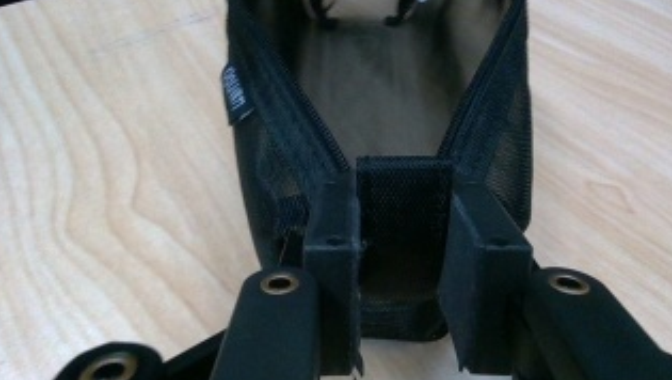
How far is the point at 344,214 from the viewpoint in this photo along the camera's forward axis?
83 millimetres

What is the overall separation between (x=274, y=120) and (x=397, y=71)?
14.3cm

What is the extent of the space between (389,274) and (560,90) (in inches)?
7.47

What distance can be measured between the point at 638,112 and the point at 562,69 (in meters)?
0.045

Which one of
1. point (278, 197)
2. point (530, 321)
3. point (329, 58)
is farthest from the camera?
point (329, 58)

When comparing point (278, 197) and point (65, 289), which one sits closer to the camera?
point (278, 197)

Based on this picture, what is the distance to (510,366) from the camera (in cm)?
7.8

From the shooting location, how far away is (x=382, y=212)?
0.091 m

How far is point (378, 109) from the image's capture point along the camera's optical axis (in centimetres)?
22.9

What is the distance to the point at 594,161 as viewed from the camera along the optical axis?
204 millimetres

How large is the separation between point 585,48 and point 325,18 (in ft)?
0.498

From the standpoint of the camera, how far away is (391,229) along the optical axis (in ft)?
0.302

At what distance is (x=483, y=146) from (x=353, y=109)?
12.3 centimetres

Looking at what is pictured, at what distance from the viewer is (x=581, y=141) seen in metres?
0.212

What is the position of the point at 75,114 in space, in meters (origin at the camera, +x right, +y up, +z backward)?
(-0.125, 0.036, -0.226)

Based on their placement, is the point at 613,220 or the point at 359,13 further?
the point at 359,13

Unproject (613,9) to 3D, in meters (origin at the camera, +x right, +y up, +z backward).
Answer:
(0.178, 0.116, -0.290)

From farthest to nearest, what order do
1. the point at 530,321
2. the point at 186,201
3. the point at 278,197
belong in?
1. the point at 186,201
2. the point at 278,197
3. the point at 530,321

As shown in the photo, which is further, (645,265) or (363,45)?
(363,45)

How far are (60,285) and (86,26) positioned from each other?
17.7 centimetres

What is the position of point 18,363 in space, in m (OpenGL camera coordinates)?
(-0.100, -0.055, -0.148)

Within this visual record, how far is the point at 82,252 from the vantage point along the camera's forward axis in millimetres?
175

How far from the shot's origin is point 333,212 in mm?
84
